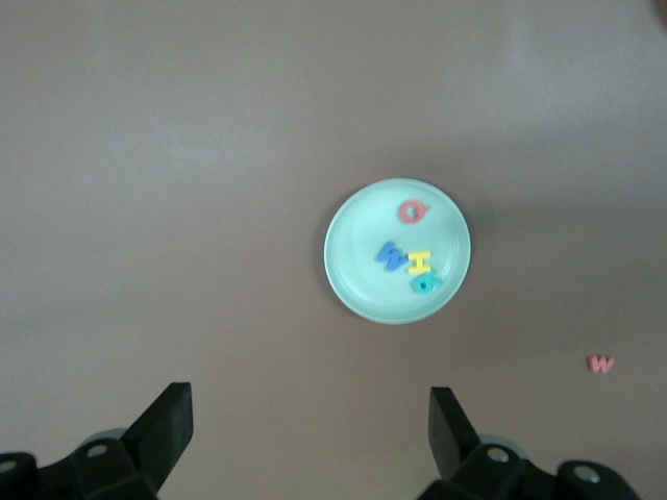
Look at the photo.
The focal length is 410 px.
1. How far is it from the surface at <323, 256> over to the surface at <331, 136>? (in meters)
0.164 metres
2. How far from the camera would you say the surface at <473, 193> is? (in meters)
0.556 metres
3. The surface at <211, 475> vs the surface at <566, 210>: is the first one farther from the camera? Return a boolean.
true
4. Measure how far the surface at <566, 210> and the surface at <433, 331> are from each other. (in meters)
0.255 metres
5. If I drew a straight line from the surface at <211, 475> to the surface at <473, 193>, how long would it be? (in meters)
0.605 metres
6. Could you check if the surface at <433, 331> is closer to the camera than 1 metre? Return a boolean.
true
